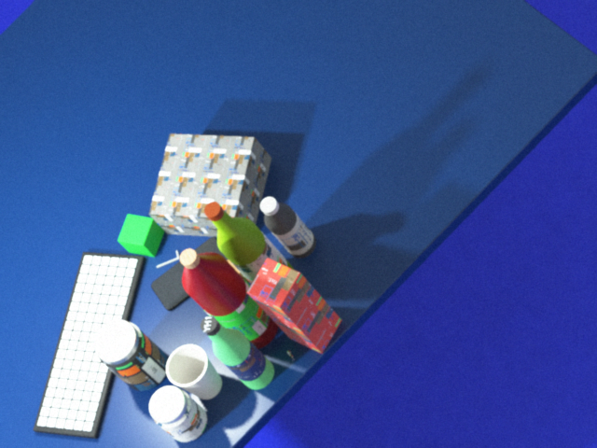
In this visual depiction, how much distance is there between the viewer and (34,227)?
4454 mm

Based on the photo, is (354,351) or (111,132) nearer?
(111,132)

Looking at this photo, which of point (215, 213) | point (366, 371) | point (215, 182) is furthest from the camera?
point (366, 371)

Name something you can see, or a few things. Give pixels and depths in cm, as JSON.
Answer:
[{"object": "box", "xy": [208, 179], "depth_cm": 424.9}]

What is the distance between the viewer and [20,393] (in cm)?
430.4

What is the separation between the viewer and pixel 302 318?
401.2cm

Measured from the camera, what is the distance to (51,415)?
4239 mm

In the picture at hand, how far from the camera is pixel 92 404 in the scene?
4.218 m

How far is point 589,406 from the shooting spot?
15.666ft

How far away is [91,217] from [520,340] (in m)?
1.018

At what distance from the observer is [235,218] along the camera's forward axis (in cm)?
402.0

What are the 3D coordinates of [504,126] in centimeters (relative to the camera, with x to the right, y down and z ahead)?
(37.0, -17.5, 417.7)

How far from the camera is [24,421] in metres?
4.275

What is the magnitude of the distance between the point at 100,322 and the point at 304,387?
0.851m

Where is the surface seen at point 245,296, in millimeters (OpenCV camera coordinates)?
(-92, 126, 4037)

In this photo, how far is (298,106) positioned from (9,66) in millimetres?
651

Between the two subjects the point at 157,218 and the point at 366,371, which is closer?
the point at 157,218

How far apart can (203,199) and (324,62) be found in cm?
36.9
